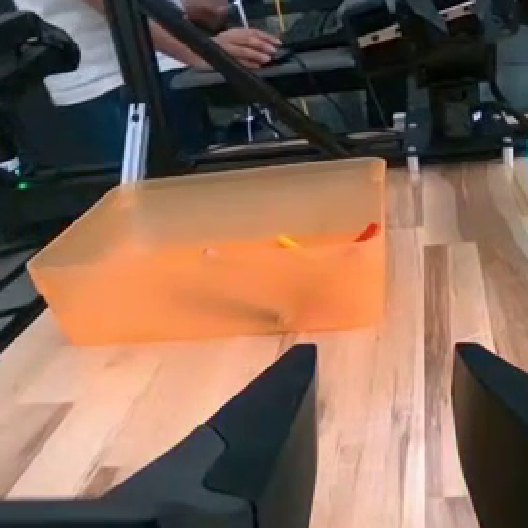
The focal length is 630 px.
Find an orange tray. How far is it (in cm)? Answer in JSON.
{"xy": [271, 267], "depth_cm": 41.3}
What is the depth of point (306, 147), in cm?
78.6
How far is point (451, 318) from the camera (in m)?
0.434
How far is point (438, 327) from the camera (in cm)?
42.5
